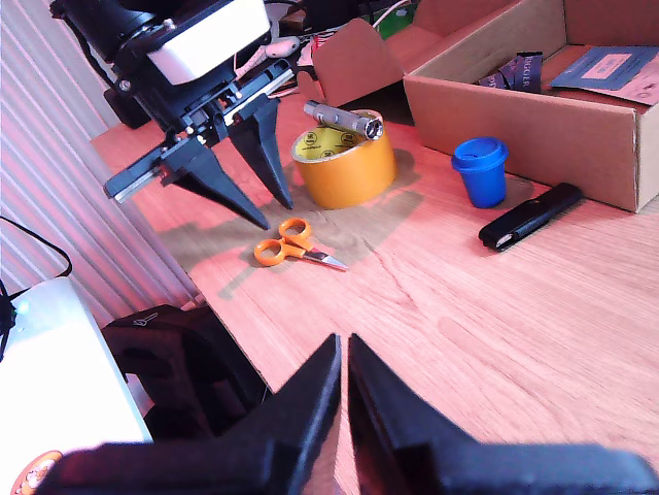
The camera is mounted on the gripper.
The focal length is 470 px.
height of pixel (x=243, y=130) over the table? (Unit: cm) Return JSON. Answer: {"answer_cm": 9.7}
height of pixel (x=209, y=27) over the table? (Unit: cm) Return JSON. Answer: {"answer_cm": 18.1}
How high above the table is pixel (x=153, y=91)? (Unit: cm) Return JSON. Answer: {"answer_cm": 15.5}
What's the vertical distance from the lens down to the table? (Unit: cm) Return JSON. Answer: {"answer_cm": 21.7}
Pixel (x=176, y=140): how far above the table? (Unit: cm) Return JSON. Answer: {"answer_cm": 12.2}
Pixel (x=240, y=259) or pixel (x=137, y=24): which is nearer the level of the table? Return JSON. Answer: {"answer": "pixel (x=240, y=259)"}
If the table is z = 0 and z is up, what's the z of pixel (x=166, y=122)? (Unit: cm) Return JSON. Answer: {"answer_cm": 13.4}
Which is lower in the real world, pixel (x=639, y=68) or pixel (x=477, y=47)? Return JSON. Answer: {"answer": "pixel (x=639, y=68)"}
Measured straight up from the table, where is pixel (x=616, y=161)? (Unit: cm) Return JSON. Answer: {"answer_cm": 3.5}
